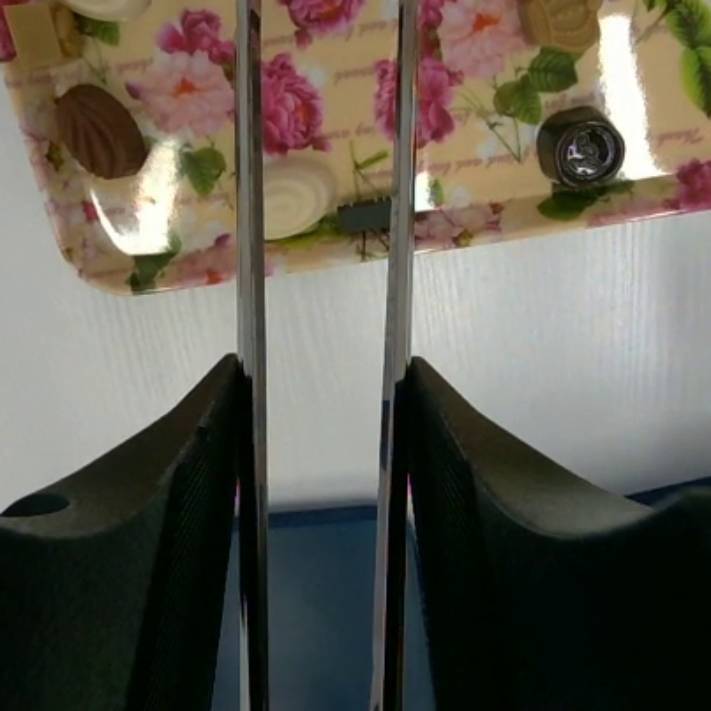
Input: Moving leftward in the image from the brown chocolate at (99, 133), is the gripper heading away from or toward the small dark chocolate at (577, 142)?
Output: away from
Input: Counting items across the picture from one side, which side, left or right, should you count from for the small dark chocolate at (577, 142) to be counted before the brown chocolate at (99, 133)?
Output: right
